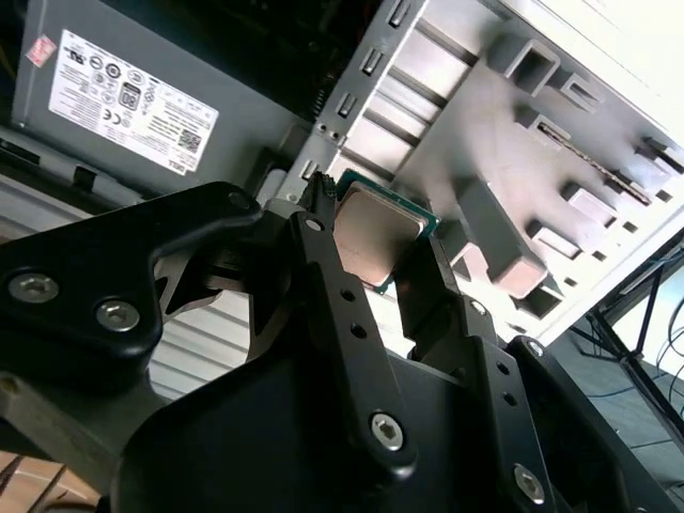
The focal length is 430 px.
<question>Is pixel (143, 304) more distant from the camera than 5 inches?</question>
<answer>No</answer>
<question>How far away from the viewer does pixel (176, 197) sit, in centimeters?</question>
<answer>Approximately 10.0 centimeters</answer>
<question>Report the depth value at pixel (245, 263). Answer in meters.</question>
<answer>Approximately 0.111 meters</answer>
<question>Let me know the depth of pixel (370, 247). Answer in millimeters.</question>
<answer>Approximately 152 millimeters</answer>
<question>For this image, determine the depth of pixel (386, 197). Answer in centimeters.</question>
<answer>Approximately 14.6 centimeters</answer>
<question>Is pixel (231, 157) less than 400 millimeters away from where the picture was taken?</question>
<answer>Yes</answer>
